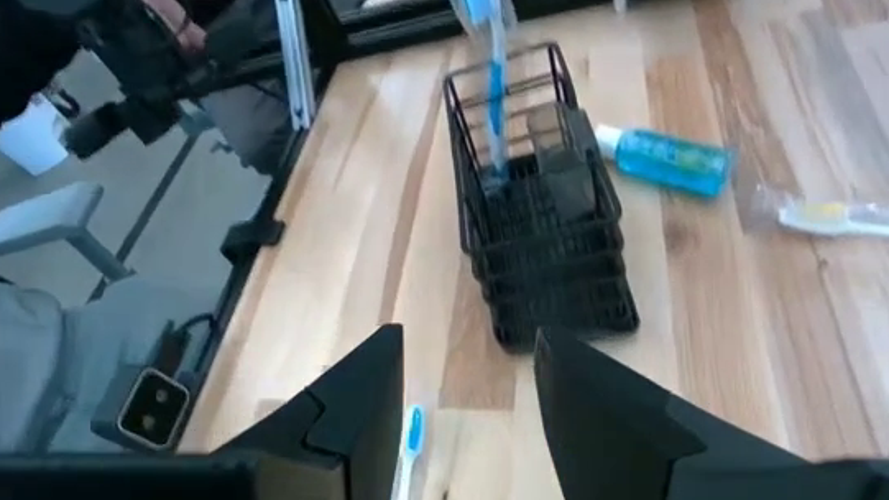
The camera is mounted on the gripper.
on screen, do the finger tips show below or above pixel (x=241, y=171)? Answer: below
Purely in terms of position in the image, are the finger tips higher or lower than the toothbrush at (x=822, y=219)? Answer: lower
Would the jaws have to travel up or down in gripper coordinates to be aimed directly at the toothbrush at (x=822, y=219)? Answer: down
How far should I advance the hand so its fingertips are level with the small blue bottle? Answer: 242 mm
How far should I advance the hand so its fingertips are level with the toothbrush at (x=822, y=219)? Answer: 186 mm
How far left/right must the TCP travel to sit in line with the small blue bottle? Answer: right: 160 mm
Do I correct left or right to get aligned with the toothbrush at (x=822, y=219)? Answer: right
